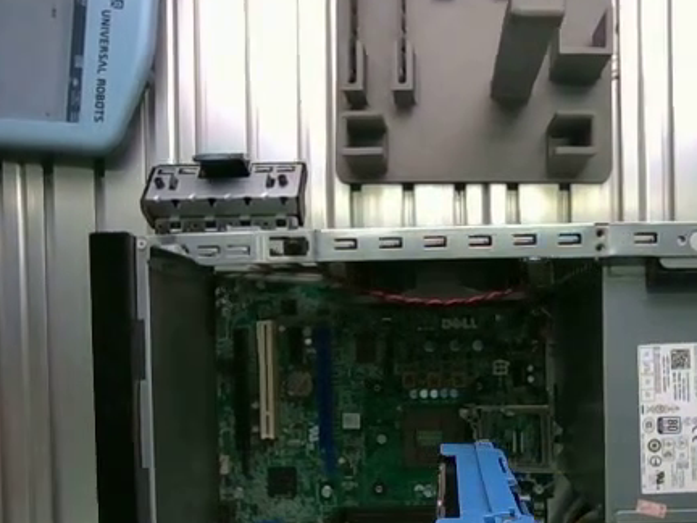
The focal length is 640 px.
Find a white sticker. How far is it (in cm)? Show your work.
Position in the image: (678, 375)
Endpoints: (678, 344), (682, 490)
Size in the image = sqrt((682 - 678)^2 + (490 - 344)^2) = 146 px
Actual size: about 7.6 cm
Depth = focal length * actual size / size in the image = 640 * 7.6 / 146 = 33.3 cm
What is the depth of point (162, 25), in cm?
48.2
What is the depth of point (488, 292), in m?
0.451
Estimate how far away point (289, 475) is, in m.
0.469
